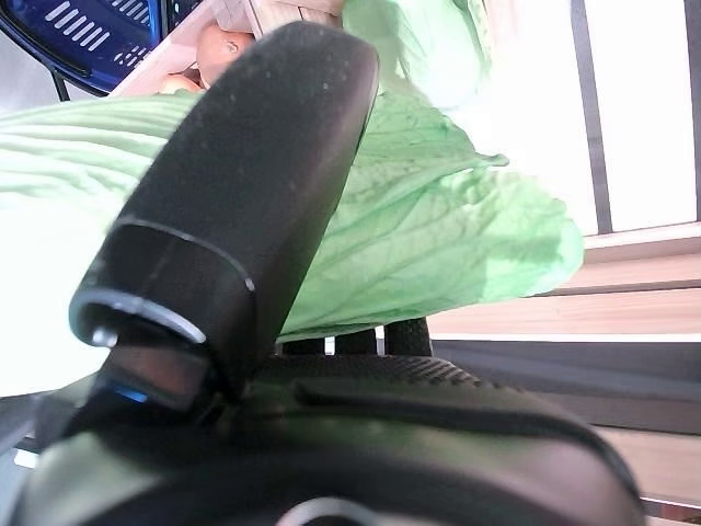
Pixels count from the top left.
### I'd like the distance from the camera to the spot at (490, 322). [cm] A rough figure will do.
In this image, the depth of the spot at (490, 322) is roughly 32cm.

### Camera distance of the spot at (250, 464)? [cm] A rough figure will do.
The spot at (250, 464) is at a depth of 4cm.

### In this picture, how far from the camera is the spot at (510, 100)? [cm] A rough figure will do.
Relative to the camera, the spot at (510, 100) sits at a depth of 33cm.

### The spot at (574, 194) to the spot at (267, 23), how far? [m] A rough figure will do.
The straight-line distance between the spot at (574, 194) and the spot at (267, 23) is 0.34m.

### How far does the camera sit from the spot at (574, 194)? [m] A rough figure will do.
The range from the camera to the spot at (574, 194) is 0.33m.

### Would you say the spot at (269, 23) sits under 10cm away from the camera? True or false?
False.

